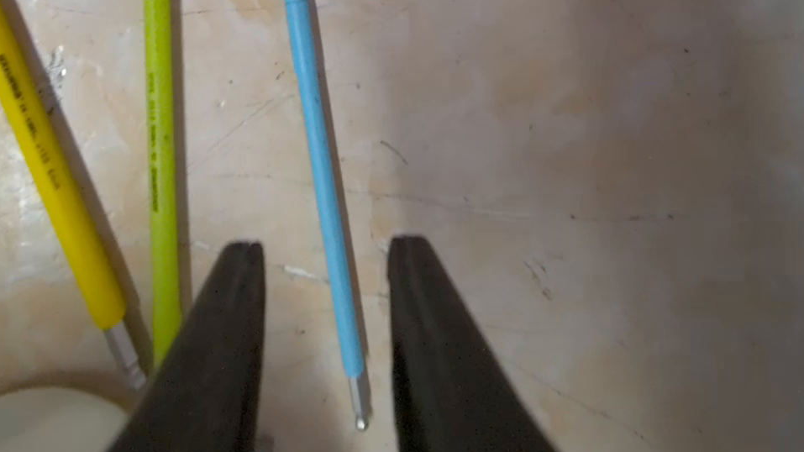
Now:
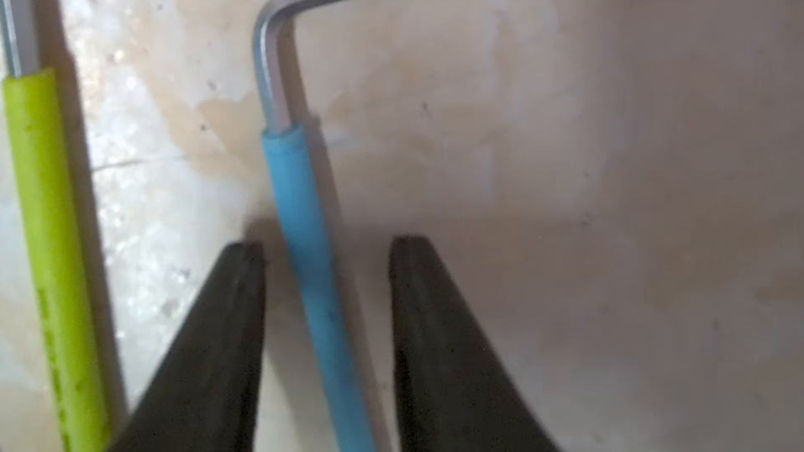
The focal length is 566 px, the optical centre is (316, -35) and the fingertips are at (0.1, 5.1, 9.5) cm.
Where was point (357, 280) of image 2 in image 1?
[330, 88]
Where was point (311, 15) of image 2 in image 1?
out of view
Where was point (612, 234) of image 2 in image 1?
[472, 68]
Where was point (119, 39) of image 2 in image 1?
out of view
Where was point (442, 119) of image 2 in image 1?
out of view
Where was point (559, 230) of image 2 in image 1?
[444, 64]
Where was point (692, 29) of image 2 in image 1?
out of view
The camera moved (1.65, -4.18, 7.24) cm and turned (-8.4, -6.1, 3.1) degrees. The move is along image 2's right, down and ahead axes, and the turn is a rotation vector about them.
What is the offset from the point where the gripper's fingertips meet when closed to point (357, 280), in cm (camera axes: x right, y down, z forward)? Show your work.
Same point in image 1: (330, 88)
Lens distortion: small
With the camera's turn undone = (330, 88) rotated by (8.4, 6.1, -3.1) degrees = (394, 1)
Disparity in y = 1 − 280 = -279 px
Pixels from centre = 1 − (-35) = 36 px
Depth = (focal length × move down − pixels from centre × move ahead) / disparity = (566 × (-4.18) − 36 × 7.24) / (-279) = (-2365.88 − 260.64) / (-279) = -2626.52 / (-279) = 9.4 cm
Right of the camera ≈ 0.7 cm
Down from the camera ≈ 4.9 cm
From the fingertips = (right, down, depth) − fingertips = (0.7, 4.9, 9.4) − (0.1, 5.1, 9.5) = (0.6, -0.2, -0.1) cm
Between the fingers? yes
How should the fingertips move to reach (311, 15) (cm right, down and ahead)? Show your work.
Same point in image 1: out of view, so can't triangulate
Depth by eye ≈ 9.2 cm
Right of the camera = (x − centre x) × depth / focal length = (311 − 316) × 9.2 / 566 = -0.1 cm
Down from the camera = (y − centre y) × depth / focal length = (15 − (-35)) × 9.2 / 566 = 0.8 cm
From the fingertips = (right, down, depth) − fingertips = (-0.1, 0.8, 9.2) − (0.1, 5.1, 9.5) = (-0.2, -4.3, -0.3) cm
Between the fingers? no
